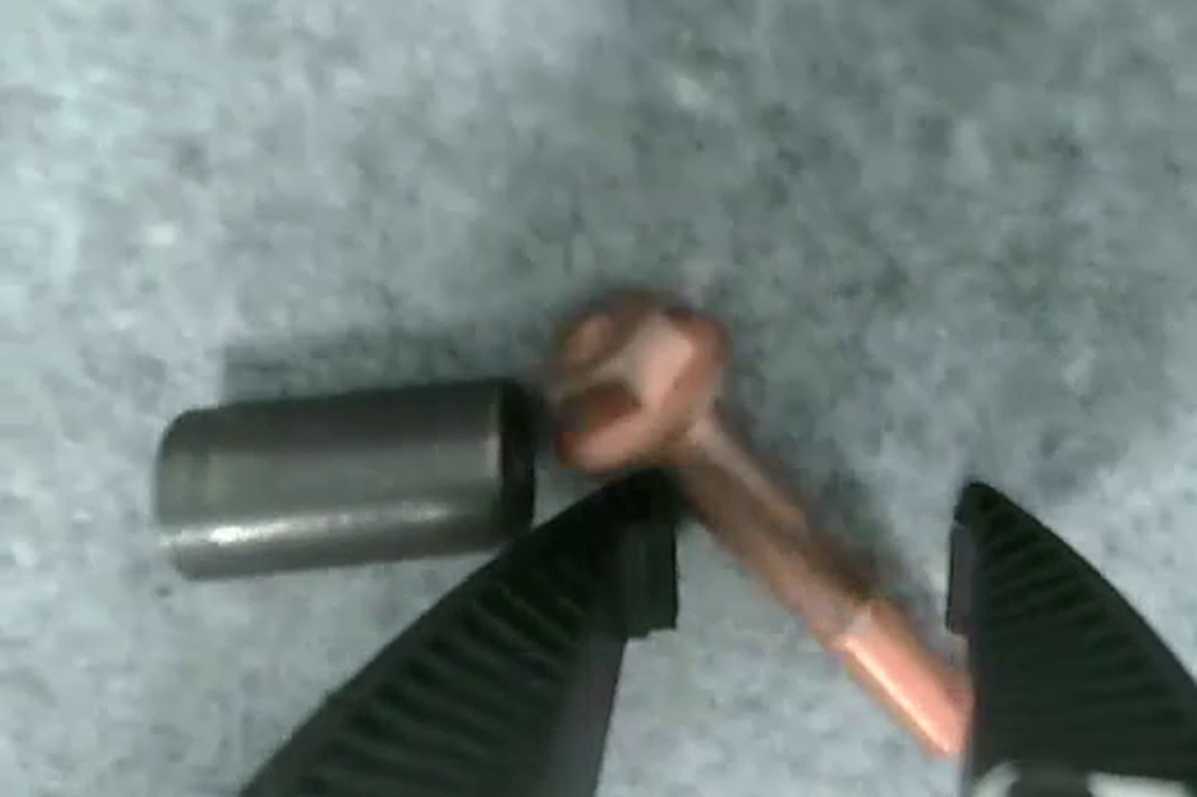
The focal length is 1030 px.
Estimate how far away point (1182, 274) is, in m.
0.11
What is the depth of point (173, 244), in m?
0.11
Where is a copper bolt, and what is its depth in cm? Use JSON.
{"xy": [690, 437], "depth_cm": 11.4}
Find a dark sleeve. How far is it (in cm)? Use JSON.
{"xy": [345, 476], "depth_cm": 11.2}
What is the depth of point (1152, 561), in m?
0.12
